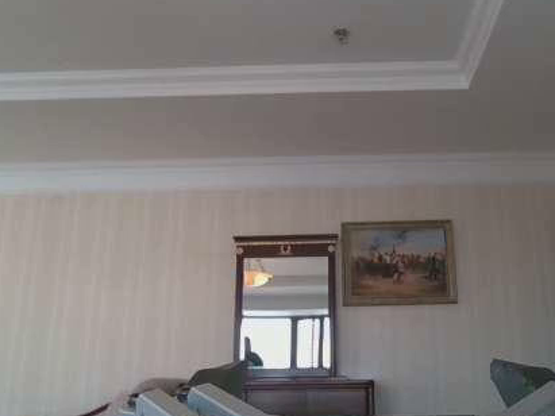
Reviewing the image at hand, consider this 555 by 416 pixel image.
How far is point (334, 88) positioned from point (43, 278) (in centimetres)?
254.8

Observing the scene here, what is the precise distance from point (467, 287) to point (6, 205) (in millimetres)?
3502

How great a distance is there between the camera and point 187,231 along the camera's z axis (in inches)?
159.43

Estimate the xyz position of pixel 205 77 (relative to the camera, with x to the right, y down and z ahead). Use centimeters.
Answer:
(-40.5, -75.2, 322.8)

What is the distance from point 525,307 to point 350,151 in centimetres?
168.5

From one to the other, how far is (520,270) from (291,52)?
219.9 cm

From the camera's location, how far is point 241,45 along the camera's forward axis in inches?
116.84

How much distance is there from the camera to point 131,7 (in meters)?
2.73

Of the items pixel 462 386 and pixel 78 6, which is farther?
pixel 462 386

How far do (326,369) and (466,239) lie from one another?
4.520ft

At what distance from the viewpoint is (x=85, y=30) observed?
2.91 m

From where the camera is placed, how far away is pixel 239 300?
3782 millimetres

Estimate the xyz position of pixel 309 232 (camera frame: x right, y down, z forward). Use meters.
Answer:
(0.244, 0.187, 3.923)

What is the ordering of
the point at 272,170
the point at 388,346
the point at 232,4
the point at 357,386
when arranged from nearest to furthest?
1. the point at 232,4
2. the point at 357,386
3. the point at 388,346
4. the point at 272,170

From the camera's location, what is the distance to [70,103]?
11.101 ft

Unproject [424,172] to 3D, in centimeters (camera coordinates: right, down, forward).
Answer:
(111.1, -27.0, 395.1)

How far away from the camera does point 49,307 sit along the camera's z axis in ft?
13.12

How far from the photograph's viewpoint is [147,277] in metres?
3.98

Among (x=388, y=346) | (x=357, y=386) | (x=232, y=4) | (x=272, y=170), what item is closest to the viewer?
(x=232, y=4)

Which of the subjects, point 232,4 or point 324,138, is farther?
point 324,138

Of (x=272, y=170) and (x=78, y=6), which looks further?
(x=272, y=170)

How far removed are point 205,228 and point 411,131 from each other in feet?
5.40

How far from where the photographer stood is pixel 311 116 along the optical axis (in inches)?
136.15
